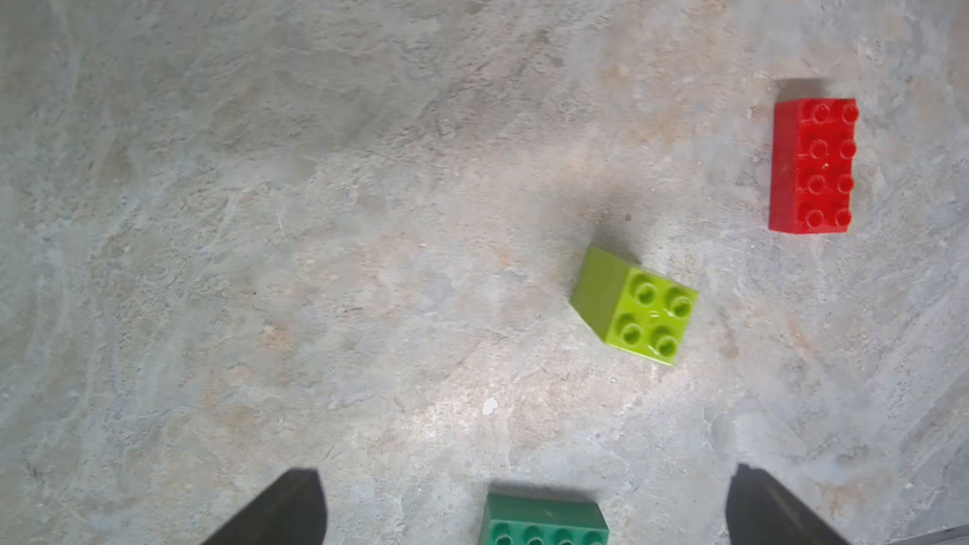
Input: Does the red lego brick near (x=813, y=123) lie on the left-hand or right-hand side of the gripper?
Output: Pretty sure it's right.
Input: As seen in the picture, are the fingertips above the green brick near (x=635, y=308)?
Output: No.
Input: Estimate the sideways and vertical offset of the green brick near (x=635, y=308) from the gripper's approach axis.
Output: Shift 1.6 inches right and 0.8 inches down.
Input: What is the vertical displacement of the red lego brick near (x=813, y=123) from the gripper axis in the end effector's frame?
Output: I'd say 1.1 inches up.
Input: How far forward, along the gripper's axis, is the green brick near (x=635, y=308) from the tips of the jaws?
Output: About 3.3 inches along the axis.
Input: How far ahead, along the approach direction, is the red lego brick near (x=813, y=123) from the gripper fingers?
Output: Estimated 6.2 inches.
